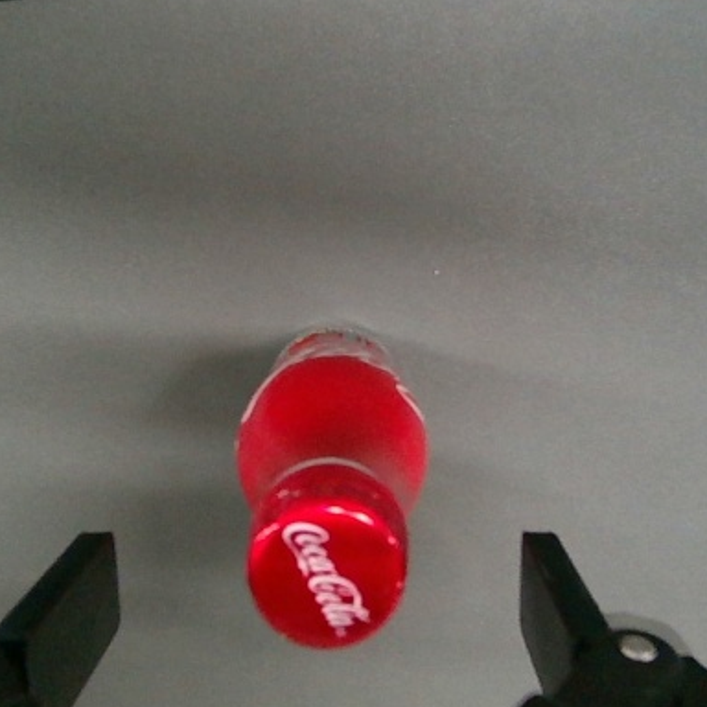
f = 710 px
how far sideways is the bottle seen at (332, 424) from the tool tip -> 0.5 cm right to line up with the bottle seen at (332, 424).
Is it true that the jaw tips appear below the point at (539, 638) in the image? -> No.
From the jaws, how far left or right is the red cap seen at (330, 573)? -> 0.6 cm right.
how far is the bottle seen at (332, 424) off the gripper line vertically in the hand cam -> The bottle seen at (332, 424) is 3.0 cm up.
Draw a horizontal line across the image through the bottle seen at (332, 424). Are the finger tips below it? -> Yes.
